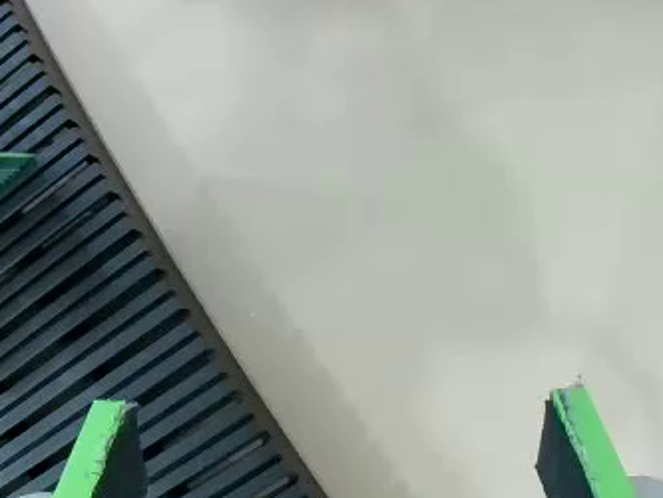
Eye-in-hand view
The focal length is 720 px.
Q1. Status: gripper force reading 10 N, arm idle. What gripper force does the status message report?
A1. The status message reports a gripper force of 10 N.

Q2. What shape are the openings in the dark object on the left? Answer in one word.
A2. Slots

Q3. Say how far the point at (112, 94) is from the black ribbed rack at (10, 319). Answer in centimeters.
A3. Approximately 9.3 cm.

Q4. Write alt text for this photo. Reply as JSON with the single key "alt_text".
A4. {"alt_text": "A dark slatted rack on the left of a pale surface, with two green-edged gripper fingers at the bottom of the view."}

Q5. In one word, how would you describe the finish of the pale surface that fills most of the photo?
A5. Smooth

